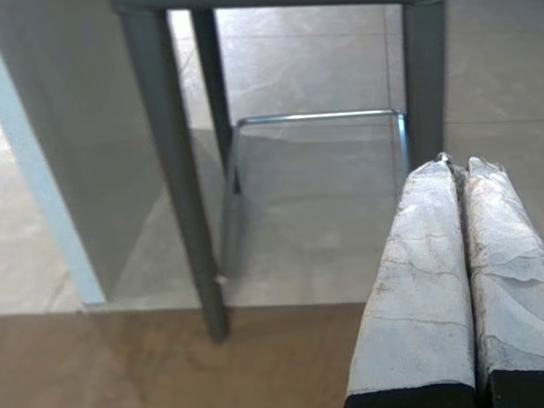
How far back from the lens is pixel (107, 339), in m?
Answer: 1.09
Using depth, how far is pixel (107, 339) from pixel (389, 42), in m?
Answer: 1.35
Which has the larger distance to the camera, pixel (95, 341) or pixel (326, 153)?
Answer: pixel (326, 153)
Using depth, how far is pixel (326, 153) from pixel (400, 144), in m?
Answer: 0.18
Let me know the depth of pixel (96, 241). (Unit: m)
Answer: 1.13
